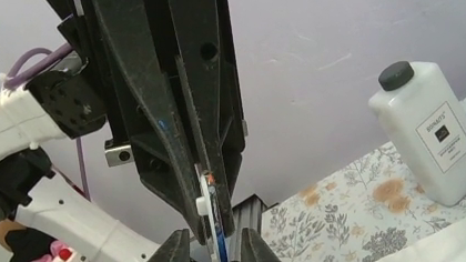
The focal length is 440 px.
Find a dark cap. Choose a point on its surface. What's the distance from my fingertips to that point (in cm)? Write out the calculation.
Where the fingertips would meet: at (214, 238), depth ~ 14.9 cm
Dark cap: at (397, 74), depth ~ 46.0 cm
Ahead = object depth - fingertip depth = 46.0 - 14.9 = 31.1 cm
Right of the fingertips ~ 19.1 cm
Down from the fingertips ~ -13.3 cm
Straight-line distance = sqrt(ahead**2 + right**2 + down**2) = sqrt(31.1**2 + 19.1**2 + (-13.3)**2) = 38.8 cm
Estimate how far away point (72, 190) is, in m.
0.53
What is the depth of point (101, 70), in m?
0.23
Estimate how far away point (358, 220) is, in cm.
61.5
